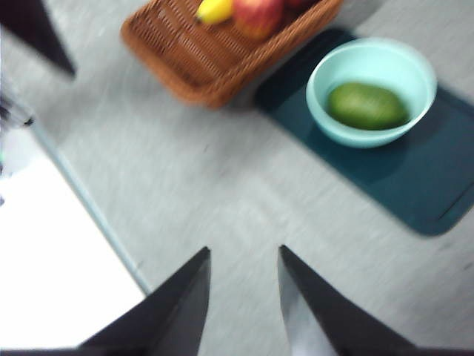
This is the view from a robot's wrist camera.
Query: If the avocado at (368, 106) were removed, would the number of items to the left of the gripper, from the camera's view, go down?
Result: no
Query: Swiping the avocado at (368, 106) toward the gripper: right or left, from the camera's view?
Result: left
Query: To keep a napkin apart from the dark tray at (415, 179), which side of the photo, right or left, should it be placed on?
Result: left
